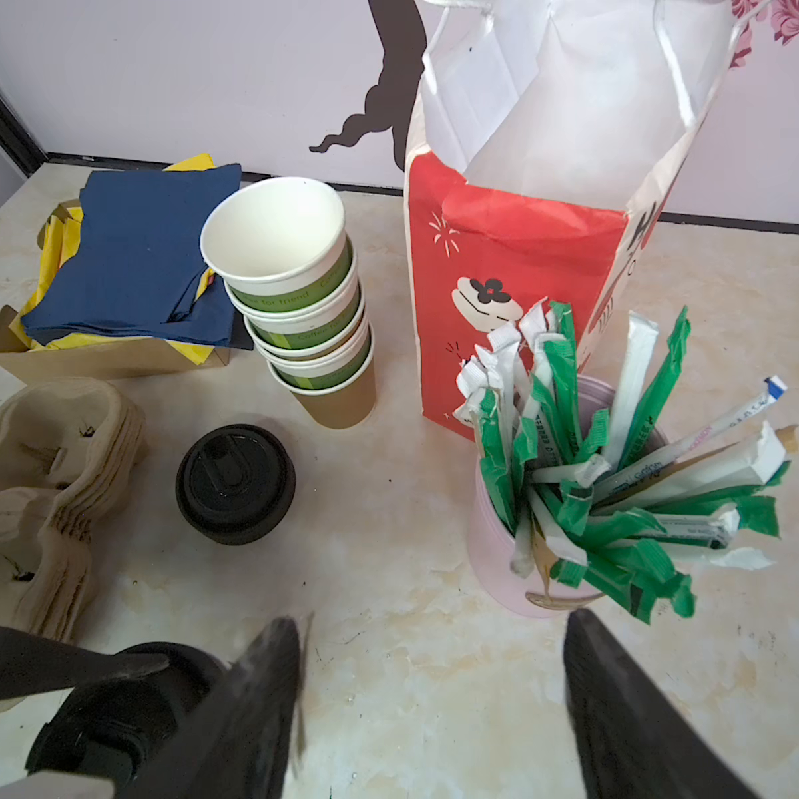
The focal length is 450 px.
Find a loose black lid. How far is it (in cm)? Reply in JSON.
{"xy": [236, 482], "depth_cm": 35.6}
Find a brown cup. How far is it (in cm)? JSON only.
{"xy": [344, 404], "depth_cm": 37.0}
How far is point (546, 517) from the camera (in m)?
0.193
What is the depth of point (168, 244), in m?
0.490
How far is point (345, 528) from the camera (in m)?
0.377
